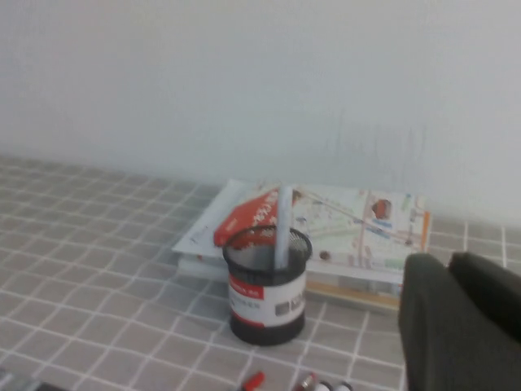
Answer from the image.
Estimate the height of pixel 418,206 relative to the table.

It's 57mm up.

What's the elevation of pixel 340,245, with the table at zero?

It's 55mm up.

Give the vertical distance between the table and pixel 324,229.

It's 57mm up.

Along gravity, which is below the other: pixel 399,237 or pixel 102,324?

Pixel 102,324 is lower.

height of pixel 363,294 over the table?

Its height is 21mm.

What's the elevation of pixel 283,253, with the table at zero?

It's 88mm up.

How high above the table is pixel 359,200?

It's 58mm up.

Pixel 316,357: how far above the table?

It's 0mm up.

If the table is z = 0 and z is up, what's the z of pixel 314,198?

It's 59mm up.

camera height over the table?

It's 370mm up.

